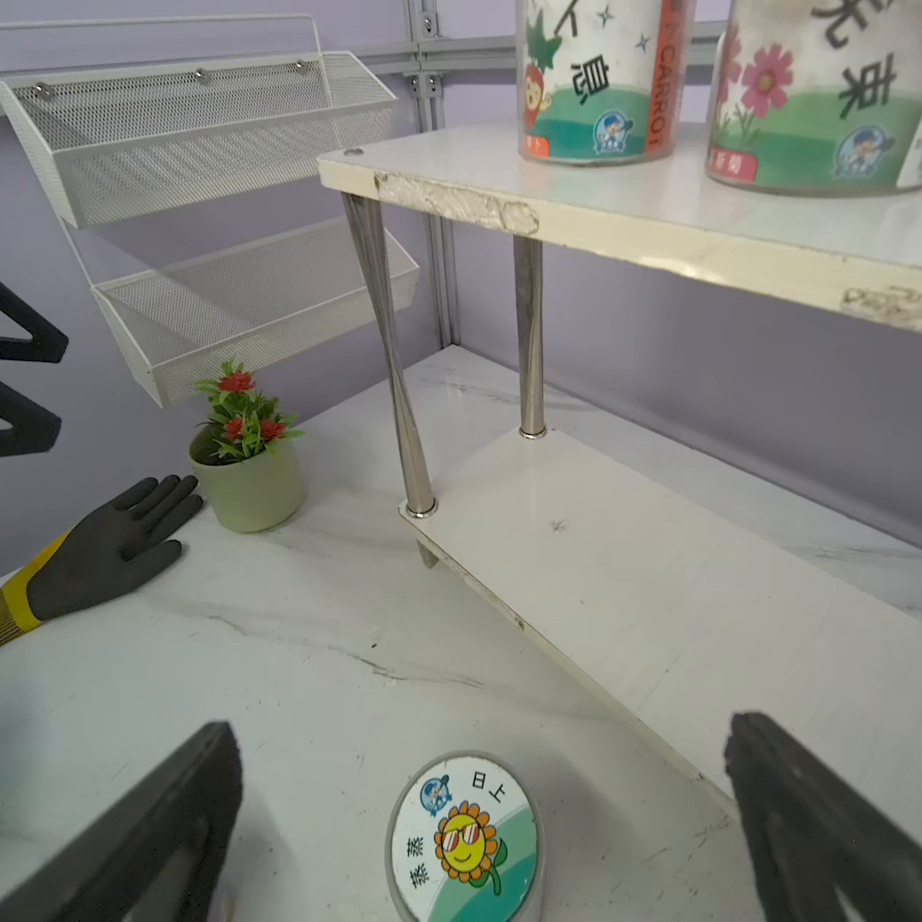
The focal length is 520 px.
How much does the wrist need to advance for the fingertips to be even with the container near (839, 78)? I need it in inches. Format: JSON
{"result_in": 5.5}
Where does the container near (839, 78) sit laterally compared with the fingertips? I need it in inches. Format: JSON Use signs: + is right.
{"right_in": 4.6}
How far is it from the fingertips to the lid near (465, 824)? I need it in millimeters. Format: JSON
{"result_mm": 223}
